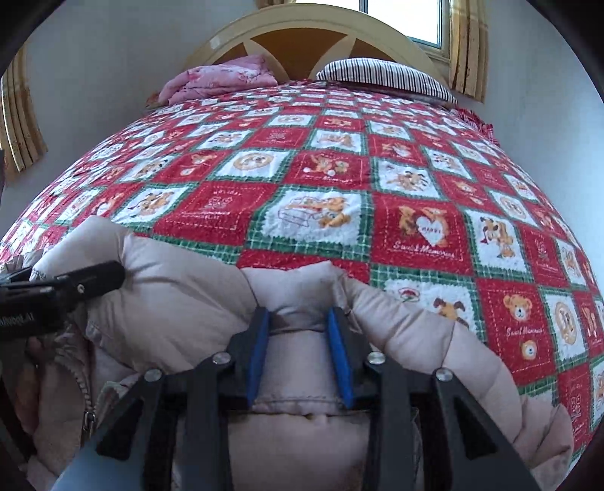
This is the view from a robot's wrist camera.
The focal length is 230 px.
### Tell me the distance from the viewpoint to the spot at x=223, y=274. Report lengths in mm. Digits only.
121

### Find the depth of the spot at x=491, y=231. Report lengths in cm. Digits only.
16.8

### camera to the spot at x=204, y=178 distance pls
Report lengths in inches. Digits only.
9.5

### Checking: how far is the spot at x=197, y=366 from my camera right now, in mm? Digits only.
68

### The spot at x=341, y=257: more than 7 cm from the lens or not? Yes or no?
yes

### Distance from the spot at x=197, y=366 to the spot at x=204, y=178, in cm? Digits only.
22.8

